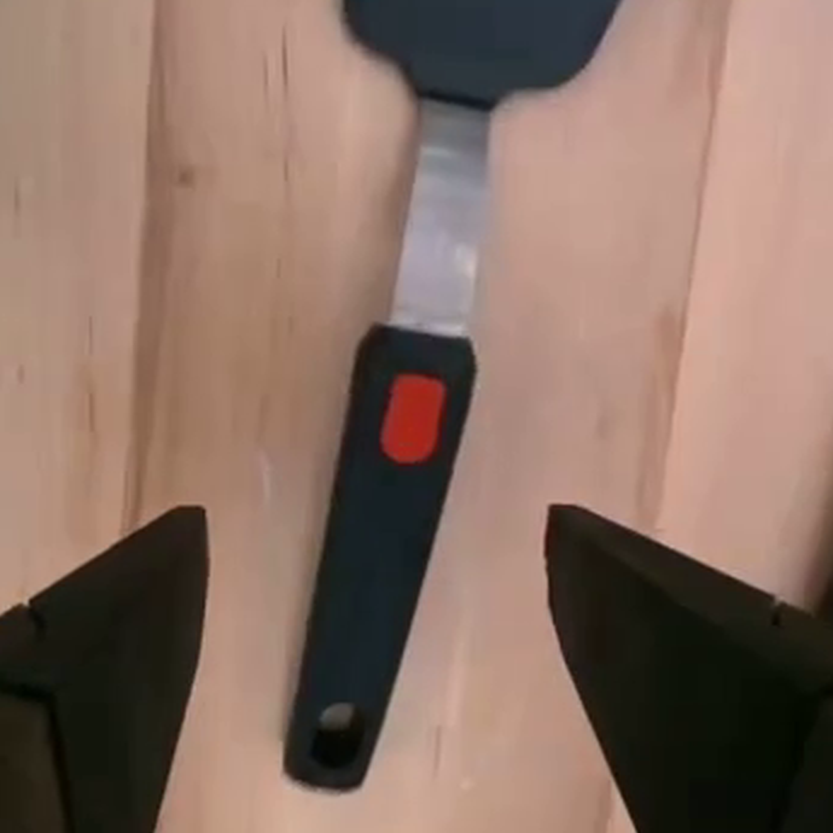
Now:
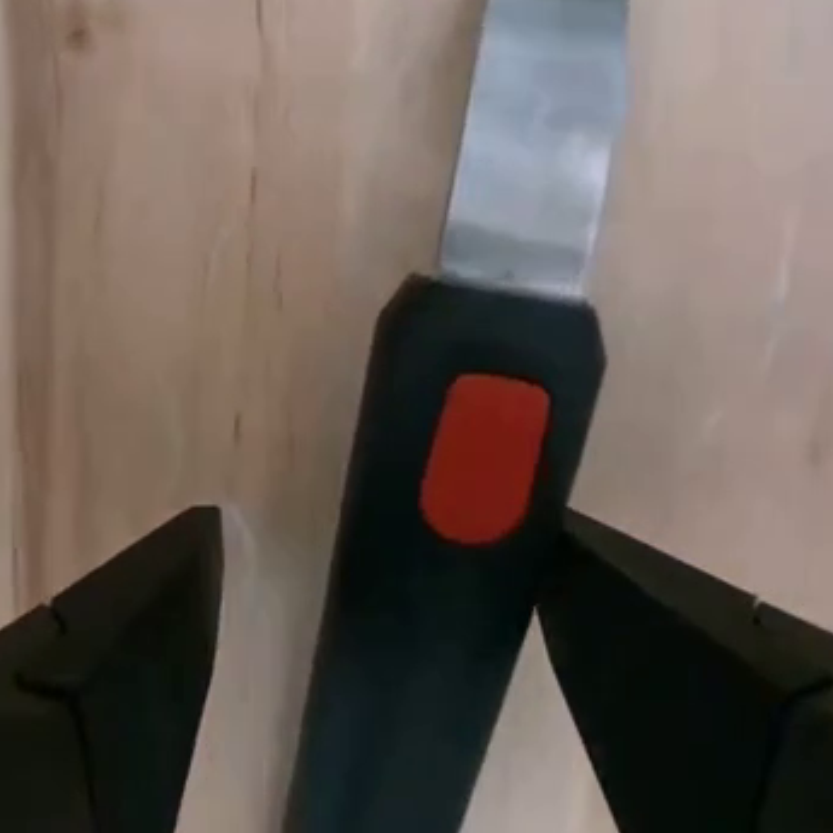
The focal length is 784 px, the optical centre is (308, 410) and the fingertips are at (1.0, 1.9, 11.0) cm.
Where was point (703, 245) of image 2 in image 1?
[535, 302]
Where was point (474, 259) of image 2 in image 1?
[408, 314]
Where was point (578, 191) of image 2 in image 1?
[460, 279]
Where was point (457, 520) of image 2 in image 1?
[401, 450]
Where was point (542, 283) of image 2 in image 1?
[443, 327]
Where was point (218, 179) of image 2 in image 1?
[258, 265]
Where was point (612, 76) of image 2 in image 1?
[479, 213]
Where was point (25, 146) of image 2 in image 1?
[150, 237]
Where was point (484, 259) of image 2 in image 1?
[413, 314]
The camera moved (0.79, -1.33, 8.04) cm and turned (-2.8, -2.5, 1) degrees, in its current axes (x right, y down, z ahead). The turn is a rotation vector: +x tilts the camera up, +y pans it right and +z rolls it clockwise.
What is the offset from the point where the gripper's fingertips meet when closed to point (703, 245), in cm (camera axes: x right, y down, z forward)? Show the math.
Match in image 1: (535, 302)
Lens distortion: small
With the camera's turn undone = (535, 302) rotated by (2.8, 2.5, -1) degrees = (572, 257)
Disparity in x = 572 - 703 = -131 px
Pixels from centre = 572 - 308 = 264 px
Depth = (focal length * move right - pixels from centre * move ahead) / disparity = (784 * 0.79 - 264 * 8.04) / (-131) = (619.36 - 2122.56) / (-131) = -1503.2 / (-131) = 11.5 cm
Right of the camera = (x - centre x) * depth / focal length = (703 - 308) * 11.5 / 784 = 5.8 cm
Down from the camera = (y - centre y) * depth / focal length = (245 - 410) * 11.5 / 784 = -2.4 cm
Offset = (right, down, depth) - fingertips = (5.8, -2.4, 11.5) - (1.0, 1.9, 11.0) = (4.8, -4.3, 0.5) cm
Between the fingers? no
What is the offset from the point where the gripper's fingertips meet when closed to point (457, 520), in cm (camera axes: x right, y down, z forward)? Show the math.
Match in image 1: (401, 450)
Lens distortion: small
With the camera's turn undone = (401, 450) rotated by (2.8, 2.5, -1) degrees = (436, 410)
Disparity in y = 410 - 520 = -110 px
Pixels from centre = 410 - 410 = 0 px
Depth = (focal length * move down - pixels from centre * move ahead) / disparity = (784 * (-1.33) - 0 * 8.04) / (-110) = (-1042.72 - 0) / (-110) = -1042.72 / (-110) = 9.5 cm
Right of the camera = (x - centre x) * depth / focal length = (457 - 308) * 9.5 / 784 = 1.8 cm
Down from the camera = (y - centre y) * depth / focal length = (520 - 410) * 9.5 / 784 = 1.3 cm
Offset = (right, down, depth) - fingertips = (1.8, 1.3, 9.5) - (1.0, 1.9, 11.0) = (0.8, -0.6, -1.5) cm
Between the fingers? maybe
